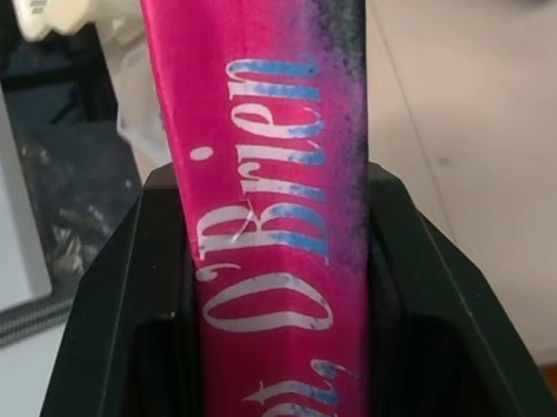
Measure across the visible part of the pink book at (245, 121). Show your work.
Physical span ≈ 2.3 cm
Edge pixels: (164, 124), (366, 119)
Span in pixels = √((366 - 164)² + (124 - 119)²) = 202 px
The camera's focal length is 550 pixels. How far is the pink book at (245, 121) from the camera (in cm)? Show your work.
Distance from the camera = focal length · physical span / span in pixels = 550 · 2.3 / 202 = 6.3 cm
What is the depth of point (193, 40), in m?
0.06
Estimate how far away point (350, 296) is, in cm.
6.5
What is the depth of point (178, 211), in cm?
7.5
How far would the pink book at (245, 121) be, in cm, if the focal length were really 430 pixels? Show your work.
Distance from the camera = focal length · physical span / span in pixels = 430 · 2.3 / 202 = 4.9 cm
